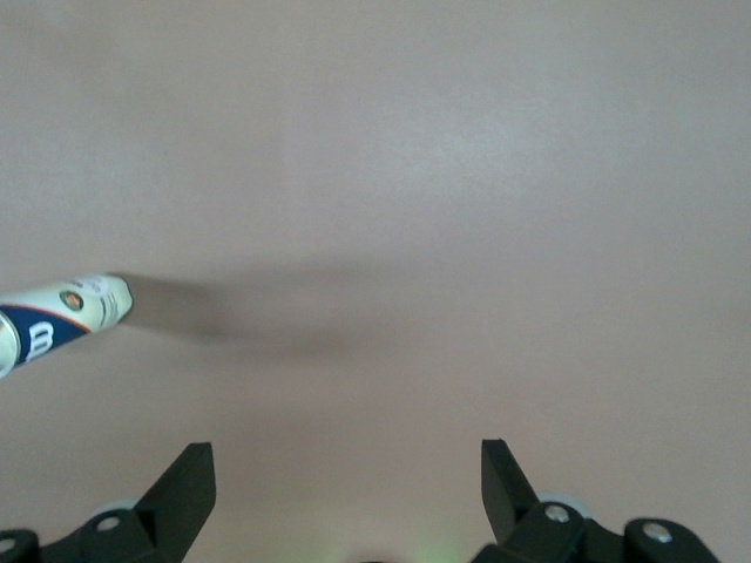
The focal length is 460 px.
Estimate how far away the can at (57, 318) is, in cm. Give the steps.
True size ≈ 6.5 cm
Edges: (43, 287), (68, 341)
Size in pixels = √((68 − 43)² + (341 − 287)²) = 60 px
Depth = focal length × true size / size in pixels = 460 × 6.5 / 60 = 49.8 cm
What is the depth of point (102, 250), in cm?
61.7
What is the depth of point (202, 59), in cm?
56.9
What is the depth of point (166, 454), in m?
0.671
